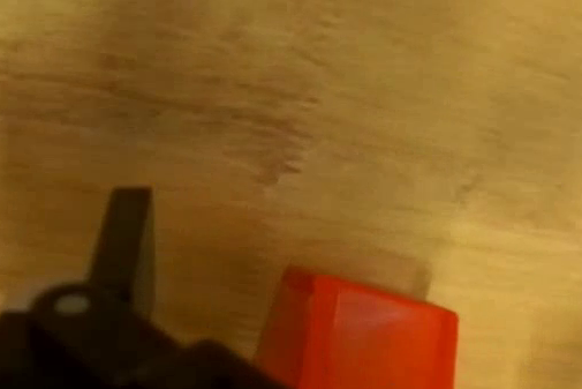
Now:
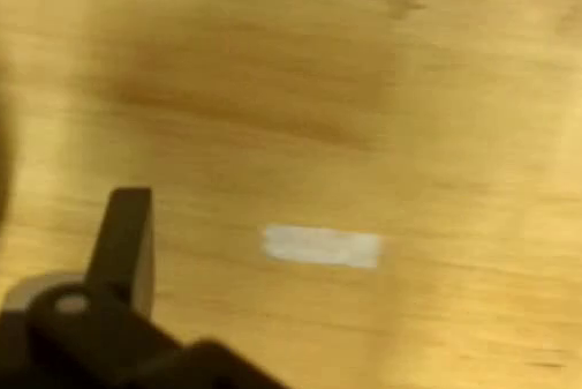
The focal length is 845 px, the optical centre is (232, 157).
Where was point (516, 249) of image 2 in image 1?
out of view
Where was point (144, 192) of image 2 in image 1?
on the gripper
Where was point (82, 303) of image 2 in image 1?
on the gripper
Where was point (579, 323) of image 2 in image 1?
out of view
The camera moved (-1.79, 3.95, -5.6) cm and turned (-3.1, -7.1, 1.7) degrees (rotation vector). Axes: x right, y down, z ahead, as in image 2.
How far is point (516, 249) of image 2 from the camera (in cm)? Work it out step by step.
Same point in image 1: out of view, so can't triangulate
Depth ~ 29.6 cm
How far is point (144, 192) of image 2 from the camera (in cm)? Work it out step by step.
Same point in image 1: it moves with the camera, so can't triangulate
Depth ~ 14.9 cm
